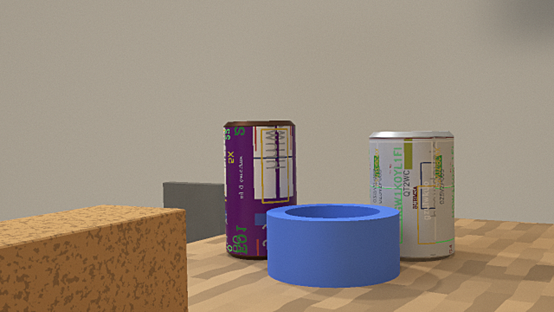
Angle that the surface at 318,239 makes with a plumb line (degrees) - 0°
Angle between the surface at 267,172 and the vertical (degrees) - 0°
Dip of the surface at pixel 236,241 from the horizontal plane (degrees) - 90°
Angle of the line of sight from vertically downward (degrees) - 88°
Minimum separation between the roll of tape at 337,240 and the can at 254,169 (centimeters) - 1.0 centimetres
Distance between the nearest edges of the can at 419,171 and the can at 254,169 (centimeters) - 6.6 centimetres
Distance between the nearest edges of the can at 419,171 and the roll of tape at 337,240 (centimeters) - 0.9 centimetres
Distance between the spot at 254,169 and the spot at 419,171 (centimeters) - 14.0 centimetres
